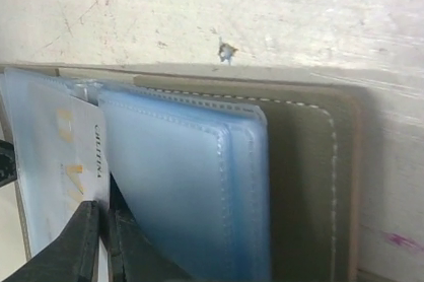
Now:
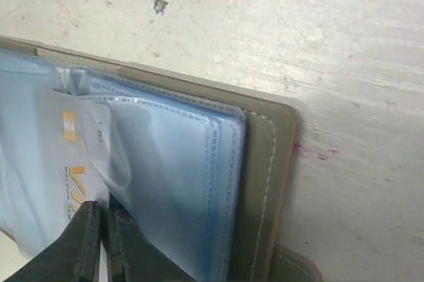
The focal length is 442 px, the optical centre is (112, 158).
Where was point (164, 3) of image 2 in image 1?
[232, 49]
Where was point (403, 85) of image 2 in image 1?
out of view
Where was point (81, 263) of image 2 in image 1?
on the gripper
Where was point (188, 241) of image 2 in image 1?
out of view
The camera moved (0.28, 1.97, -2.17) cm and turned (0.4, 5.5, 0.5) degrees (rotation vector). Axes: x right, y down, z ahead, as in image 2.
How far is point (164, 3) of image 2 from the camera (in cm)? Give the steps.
In image 1: (232, 49)
Lens distortion: small
With the camera's turn undone = (232, 49) rotated by (-0.4, -5.5, -0.5) degrees = (186, 54)
Disparity in y = 54 - 3 = 51 px
Pixels from centre = 54 - 158 = -104 px
Depth = (focal length * move down - pixels from centre * move ahead) / disparity = (442 * 1.97 - (-104) * (-2.17)) / 51 = (870.74 - 225.68) / 51 = 645.06 / 51 = 12.6 cm
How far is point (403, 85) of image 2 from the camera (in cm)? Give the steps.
In image 1: out of view, so can't triangulate
Depth by eye: about 9.1 cm
